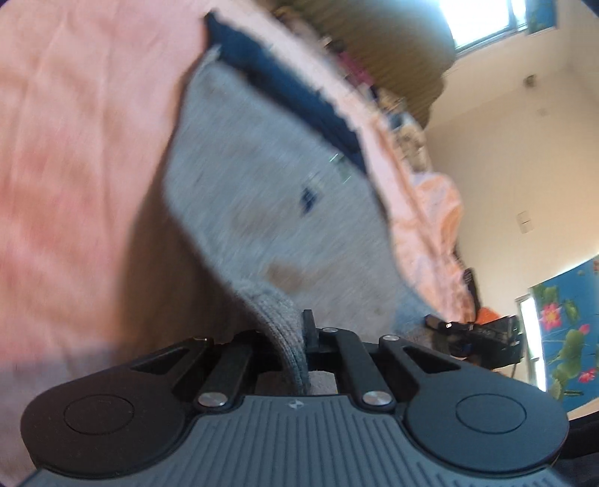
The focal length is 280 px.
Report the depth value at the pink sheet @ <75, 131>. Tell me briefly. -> Along the camera's viewing axis, the pink sheet @ <75, 131> is 11.9cm out.
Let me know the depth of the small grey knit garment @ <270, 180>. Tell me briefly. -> From the lens, the small grey knit garment @ <270, 180> is about 25.9cm away.
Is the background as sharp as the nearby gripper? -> No, the background is blurrier than the gripper in the foreground.
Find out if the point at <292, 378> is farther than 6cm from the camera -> yep
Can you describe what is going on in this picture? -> A grey garment with a dark blue band is spread out on a pink-covered bed, and a black gripper in the foreground has part of the fabric between its jaws. Another dark gripper is near the far side of the garment. Behind the bed are a pale wall, a bright window and a blue flowered fabric.
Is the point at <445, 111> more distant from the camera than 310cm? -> nope
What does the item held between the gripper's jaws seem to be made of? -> It seems to be made of soft fabric.
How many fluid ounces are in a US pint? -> 16 US fluid ounces
